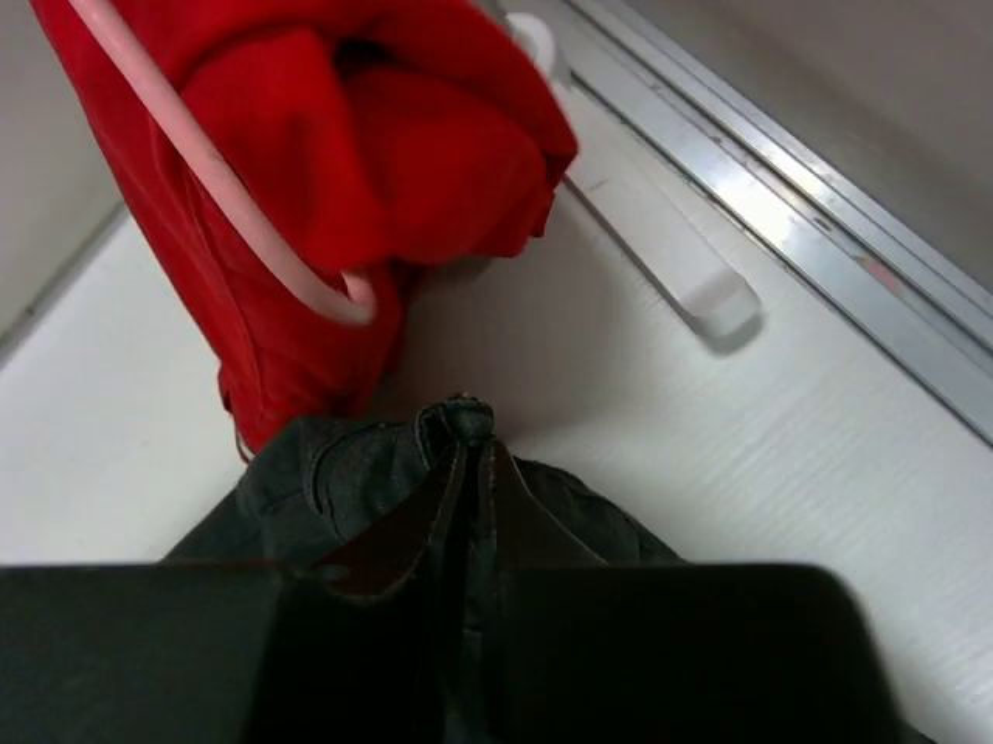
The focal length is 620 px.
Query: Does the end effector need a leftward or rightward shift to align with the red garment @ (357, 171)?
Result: Left.
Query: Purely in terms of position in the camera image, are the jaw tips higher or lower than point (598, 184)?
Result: Lower.
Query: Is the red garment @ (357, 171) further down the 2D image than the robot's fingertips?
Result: No.
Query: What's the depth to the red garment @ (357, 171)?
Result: 127 millimetres.
